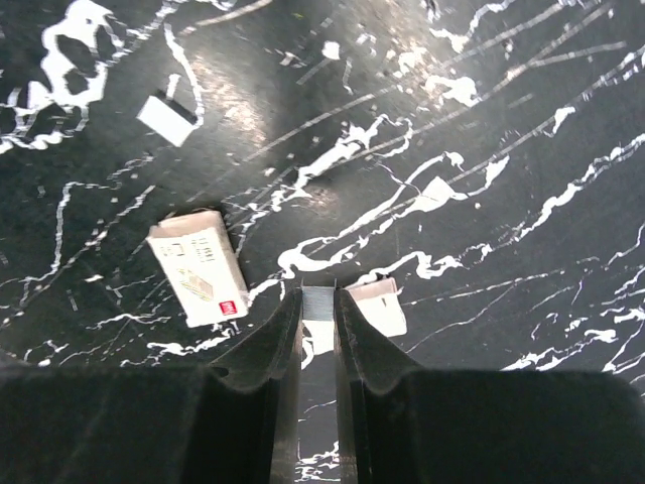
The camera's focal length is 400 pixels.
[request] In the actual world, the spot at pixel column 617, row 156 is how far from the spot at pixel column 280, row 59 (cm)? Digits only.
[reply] 15.8
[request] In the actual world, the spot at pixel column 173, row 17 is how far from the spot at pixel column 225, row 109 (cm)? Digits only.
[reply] 3.7
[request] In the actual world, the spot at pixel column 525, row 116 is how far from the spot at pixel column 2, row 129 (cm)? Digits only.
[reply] 22.2
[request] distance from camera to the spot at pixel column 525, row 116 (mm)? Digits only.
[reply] 169
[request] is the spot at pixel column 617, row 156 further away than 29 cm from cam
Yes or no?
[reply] No
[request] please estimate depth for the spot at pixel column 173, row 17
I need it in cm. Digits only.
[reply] 14.4
